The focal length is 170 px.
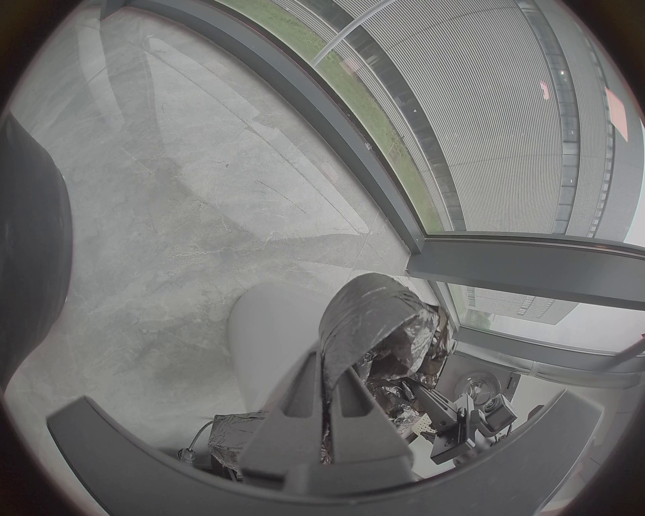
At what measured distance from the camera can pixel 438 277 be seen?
1.779 ft

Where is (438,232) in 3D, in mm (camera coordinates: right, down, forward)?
(433, -96, 568)

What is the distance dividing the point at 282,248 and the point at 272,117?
0.878 feet

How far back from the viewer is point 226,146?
0.246 m

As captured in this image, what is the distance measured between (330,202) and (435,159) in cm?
29.1

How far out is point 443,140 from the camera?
0.293 m

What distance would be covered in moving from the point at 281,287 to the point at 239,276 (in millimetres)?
85

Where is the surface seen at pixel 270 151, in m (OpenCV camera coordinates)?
(-0.098, -0.205, 0.291)

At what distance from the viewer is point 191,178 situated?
22.4 cm

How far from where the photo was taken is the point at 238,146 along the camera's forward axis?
0.257 meters

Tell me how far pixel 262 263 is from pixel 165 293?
176mm

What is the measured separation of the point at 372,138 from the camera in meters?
0.376

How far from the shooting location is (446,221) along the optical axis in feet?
1.667

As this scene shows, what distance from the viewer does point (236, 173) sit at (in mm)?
265

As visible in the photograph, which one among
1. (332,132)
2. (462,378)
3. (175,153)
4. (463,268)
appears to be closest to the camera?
(175,153)

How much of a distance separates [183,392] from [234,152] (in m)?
0.462

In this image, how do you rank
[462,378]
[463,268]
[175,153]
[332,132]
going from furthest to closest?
[462,378] → [463,268] → [332,132] → [175,153]

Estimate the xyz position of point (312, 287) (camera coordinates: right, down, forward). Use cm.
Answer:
(-2.2, 6.4, 38.0)

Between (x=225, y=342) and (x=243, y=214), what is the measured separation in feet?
0.774

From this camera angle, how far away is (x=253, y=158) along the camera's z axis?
0.276m

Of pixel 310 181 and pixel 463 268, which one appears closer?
pixel 310 181

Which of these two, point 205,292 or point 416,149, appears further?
point 416,149

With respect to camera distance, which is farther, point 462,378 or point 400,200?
point 462,378
